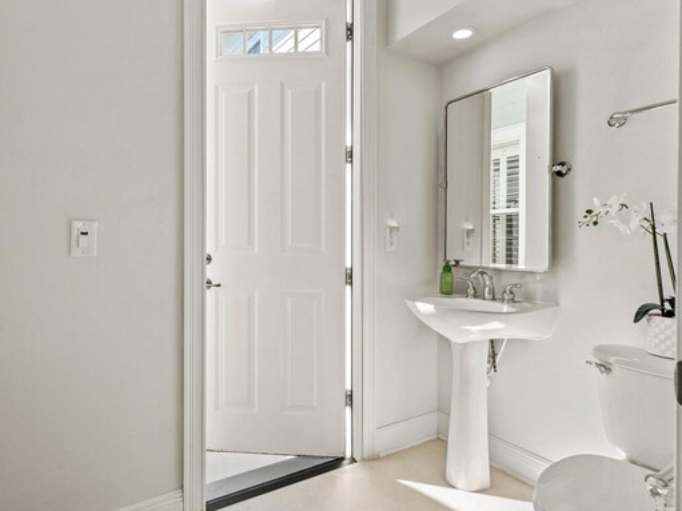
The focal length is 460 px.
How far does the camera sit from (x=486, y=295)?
2184 mm

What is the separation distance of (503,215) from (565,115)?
476 mm

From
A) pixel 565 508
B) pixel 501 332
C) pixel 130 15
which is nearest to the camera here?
pixel 565 508

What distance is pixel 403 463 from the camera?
2.24 meters

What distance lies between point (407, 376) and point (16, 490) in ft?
5.64

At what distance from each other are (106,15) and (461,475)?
2.23 meters

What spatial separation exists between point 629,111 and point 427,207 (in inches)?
38.6

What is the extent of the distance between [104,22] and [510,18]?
162 cm

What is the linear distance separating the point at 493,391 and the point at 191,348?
1.44 metres

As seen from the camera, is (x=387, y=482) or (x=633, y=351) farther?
(x=387, y=482)

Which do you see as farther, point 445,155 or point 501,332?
point 445,155

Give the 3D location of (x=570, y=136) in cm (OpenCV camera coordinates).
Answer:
(92, -48, 191)

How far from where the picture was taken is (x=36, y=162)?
4.46 ft

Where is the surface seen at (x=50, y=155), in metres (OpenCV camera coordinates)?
(-0.92, -0.32, 1.38)

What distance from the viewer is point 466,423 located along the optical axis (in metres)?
2.02

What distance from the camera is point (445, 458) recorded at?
2305 mm

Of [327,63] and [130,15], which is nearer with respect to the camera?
[130,15]

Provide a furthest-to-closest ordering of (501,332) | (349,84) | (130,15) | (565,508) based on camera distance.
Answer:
(349,84), (501,332), (130,15), (565,508)

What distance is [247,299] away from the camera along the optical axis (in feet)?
7.33

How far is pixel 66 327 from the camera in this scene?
1439mm

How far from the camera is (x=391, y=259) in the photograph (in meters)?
2.33

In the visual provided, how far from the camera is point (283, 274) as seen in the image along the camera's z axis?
2.23 m

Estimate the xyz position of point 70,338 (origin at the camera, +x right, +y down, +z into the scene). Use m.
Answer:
(-0.89, 0.27, 1.45)
